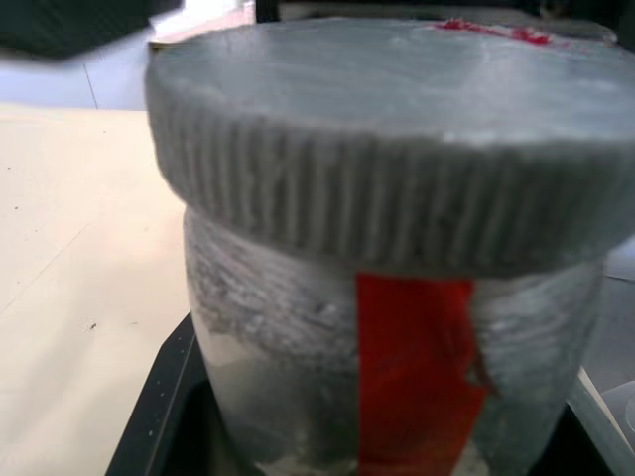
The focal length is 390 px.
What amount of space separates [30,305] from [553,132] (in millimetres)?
332

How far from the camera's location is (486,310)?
0.050 meters

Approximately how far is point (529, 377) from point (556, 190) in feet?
0.093

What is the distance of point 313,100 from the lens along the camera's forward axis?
0.049 metres

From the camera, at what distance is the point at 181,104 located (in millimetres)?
52

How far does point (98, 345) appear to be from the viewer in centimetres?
24.4

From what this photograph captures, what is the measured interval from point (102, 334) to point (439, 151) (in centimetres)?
26.9

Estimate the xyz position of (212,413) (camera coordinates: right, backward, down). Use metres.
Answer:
(-0.017, -0.063, 0.028)

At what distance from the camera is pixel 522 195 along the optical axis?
0.042 m

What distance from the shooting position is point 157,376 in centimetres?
6.3

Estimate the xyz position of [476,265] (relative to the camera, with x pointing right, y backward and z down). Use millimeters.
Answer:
(19, -47, 3)

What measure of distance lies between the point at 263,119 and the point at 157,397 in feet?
0.147

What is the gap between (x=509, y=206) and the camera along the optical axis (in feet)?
0.141

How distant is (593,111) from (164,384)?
0.073m

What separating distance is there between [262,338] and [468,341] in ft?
0.093

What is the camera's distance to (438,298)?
0.049 meters

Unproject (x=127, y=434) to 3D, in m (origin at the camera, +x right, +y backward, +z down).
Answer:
(-0.028, -0.056, 0.029)

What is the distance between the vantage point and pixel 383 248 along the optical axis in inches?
1.89
